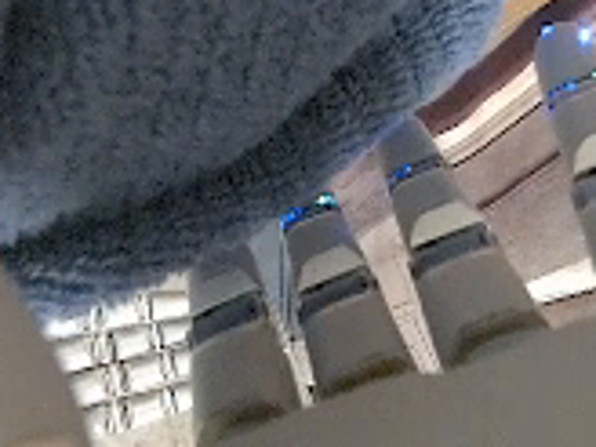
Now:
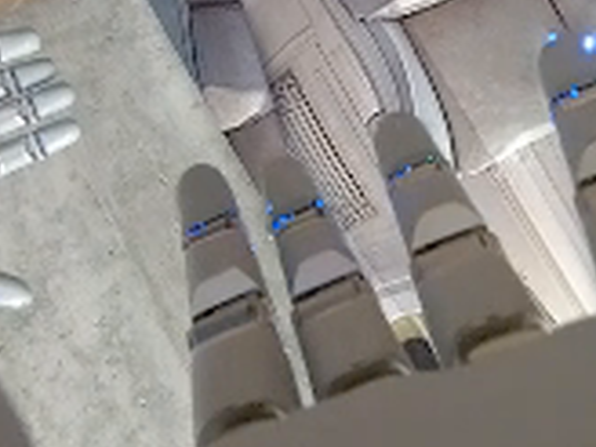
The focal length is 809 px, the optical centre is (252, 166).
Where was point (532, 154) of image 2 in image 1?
out of view
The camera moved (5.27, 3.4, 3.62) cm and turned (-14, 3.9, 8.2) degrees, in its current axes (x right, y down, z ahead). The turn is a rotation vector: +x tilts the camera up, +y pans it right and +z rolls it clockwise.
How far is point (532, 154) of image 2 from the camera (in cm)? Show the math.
Same point in image 1: out of view, so can't triangulate
Estimated depth: about 78.0 cm
